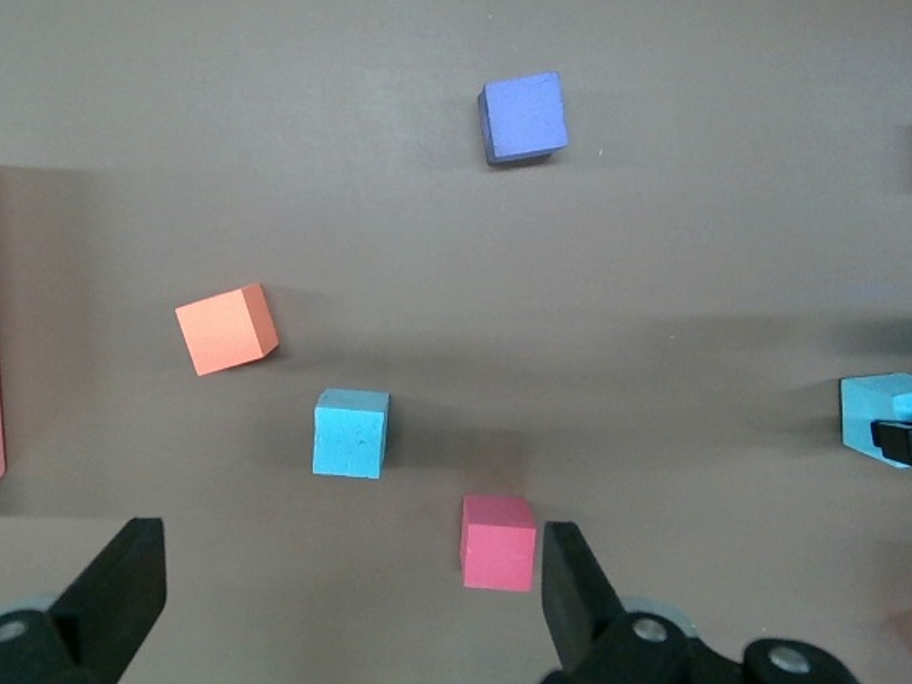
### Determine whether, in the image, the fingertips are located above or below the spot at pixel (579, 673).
above

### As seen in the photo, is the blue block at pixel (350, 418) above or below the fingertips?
above

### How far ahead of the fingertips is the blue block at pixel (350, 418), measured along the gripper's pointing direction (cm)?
36.9

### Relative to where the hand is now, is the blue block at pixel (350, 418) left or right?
left

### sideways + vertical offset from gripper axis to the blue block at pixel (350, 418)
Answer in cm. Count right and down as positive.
-3.0, 7.5

